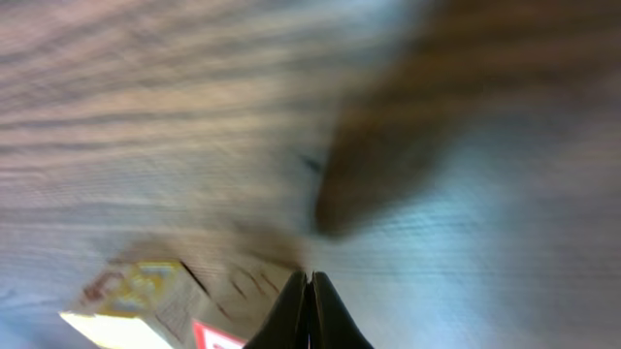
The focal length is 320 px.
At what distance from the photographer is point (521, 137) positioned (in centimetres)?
6.4

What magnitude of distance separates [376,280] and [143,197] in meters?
0.091

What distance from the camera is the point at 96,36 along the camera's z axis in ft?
0.264

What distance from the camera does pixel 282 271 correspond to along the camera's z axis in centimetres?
12.1

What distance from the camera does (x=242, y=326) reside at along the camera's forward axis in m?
0.149

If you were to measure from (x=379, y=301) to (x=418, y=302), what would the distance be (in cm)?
1.4

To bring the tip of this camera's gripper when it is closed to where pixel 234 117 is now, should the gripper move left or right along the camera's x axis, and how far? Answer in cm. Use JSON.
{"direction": "left", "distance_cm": 1.9}

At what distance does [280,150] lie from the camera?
85 millimetres

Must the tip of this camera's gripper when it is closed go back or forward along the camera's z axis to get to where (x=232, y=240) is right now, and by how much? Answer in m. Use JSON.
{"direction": "forward", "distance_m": 0.024}

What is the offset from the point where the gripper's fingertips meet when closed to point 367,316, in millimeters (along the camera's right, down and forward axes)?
(23, 21, 28)

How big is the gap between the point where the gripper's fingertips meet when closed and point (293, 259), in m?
0.020

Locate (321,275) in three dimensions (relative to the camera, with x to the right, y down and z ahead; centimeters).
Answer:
(0.4, 2.8, 8.7)

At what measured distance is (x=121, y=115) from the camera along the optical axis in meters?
0.096

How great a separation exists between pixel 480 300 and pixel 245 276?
0.288ft

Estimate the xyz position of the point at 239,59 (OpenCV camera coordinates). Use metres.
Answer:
(-0.016, -0.026, 0.072)

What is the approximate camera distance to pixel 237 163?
9.3 centimetres

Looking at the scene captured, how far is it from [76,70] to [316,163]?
0.075m

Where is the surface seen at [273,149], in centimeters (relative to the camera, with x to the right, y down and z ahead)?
(-0.9, -0.6, 8.6)

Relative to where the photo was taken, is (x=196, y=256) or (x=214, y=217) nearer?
(x=214, y=217)

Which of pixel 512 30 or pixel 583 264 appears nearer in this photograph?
pixel 512 30

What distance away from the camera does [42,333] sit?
34.7cm

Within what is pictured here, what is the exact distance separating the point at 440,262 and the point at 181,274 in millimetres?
110

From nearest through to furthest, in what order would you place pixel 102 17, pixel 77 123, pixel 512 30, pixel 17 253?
pixel 512 30
pixel 102 17
pixel 77 123
pixel 17 253

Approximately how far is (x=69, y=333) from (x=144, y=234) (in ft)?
0.892

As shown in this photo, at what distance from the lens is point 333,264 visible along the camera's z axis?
0.109 metres

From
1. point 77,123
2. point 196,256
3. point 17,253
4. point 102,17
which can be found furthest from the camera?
point 17,253

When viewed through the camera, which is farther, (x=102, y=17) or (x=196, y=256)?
(x=196, y=256)
